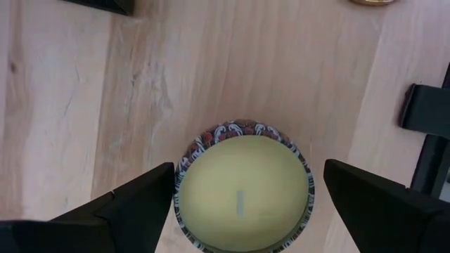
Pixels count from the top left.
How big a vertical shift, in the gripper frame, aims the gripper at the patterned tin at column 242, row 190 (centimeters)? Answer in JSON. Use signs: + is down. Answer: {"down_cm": 0.6}
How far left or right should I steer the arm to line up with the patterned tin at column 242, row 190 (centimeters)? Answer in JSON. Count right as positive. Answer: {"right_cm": -0.3}
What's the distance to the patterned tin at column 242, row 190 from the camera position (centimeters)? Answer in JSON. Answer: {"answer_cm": 10.3}
